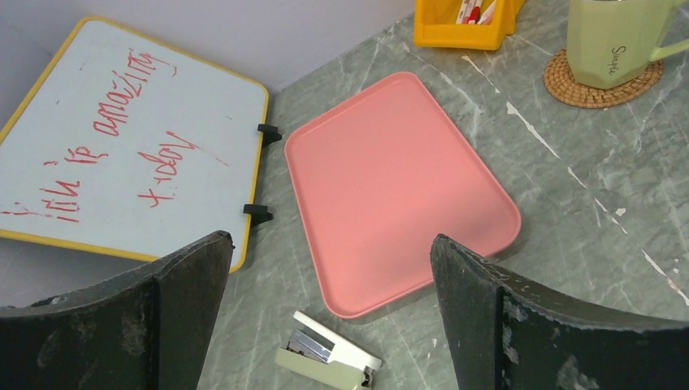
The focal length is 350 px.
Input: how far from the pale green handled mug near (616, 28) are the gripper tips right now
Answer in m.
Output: I estimate 0.329 metres.
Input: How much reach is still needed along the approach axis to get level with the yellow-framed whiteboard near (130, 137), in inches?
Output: That'd be 10.0 inches.
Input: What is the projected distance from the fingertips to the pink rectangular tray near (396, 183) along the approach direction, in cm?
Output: 20.4 centimetres more.
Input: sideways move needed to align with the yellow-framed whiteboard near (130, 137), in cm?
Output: 26.8 centimetres left or so.
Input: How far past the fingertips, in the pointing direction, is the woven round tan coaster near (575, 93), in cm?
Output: The woven round tan coaster near (575, 93) is 25.2 centimetres ahead.
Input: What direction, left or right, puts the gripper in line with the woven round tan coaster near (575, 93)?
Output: The woven round tan coaster near (575, 93)? right.
